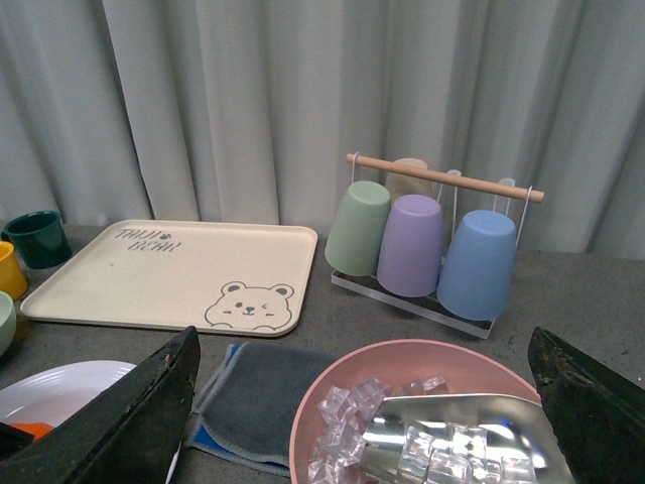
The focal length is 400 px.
Query: Determine whether point 435,298 is positioned at a distance of less than 30 cm from the camera. Write 1 for yes and 0 for no.
Result: 0
Query: Let me know the depth of point 471,107.
Result: Approximately 61.4 cm.
Query: Please determine whether point 318,83 is closer to the camera than point 615,245. Write 1 for yes and 0 for no.
Result: 1
Query: Report the depth value at point 450,444.
Result: Approximately 28.7 cm.
Query: How big is the depth gap between point 172,125 and point 175,427?
Result: Approximately 55.4 cm.
